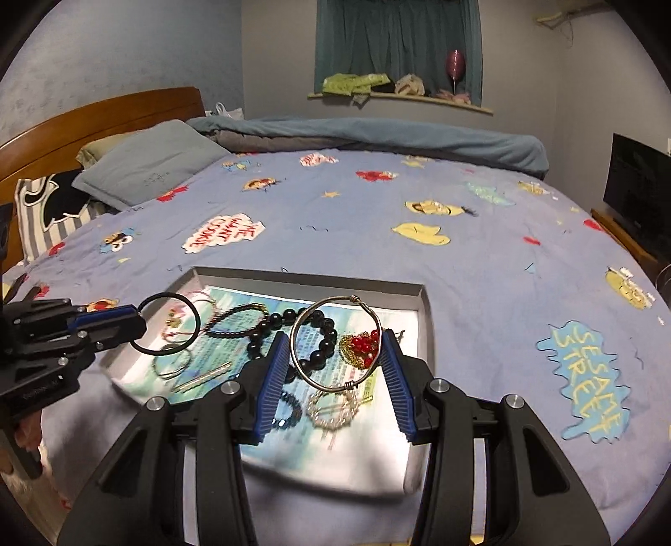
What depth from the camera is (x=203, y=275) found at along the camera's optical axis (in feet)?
1.04

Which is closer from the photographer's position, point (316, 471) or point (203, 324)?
point (316, 471)

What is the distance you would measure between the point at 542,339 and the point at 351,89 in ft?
7.27

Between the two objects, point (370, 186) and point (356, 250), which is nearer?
point (356, 250)

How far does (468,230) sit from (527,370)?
29.7 centimetres

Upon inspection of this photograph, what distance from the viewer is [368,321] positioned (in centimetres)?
25.4

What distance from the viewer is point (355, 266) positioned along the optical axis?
0.34m

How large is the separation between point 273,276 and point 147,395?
190mm

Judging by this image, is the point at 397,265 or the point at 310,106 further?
the point at 310,106

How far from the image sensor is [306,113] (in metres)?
1.99

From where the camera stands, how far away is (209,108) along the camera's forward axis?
155.3 cm

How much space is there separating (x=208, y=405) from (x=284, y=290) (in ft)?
0.74

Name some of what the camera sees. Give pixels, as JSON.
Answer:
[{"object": "silver bangle", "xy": [338, 343]}]

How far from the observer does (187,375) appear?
0.20m

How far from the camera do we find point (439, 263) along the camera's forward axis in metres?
0.34

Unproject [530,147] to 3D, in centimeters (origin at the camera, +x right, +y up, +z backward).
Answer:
(87.7, 56.7, -78.5)

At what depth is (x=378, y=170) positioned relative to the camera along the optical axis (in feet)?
2.55

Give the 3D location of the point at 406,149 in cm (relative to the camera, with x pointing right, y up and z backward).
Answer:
(32.1, 54.4, -99.0)
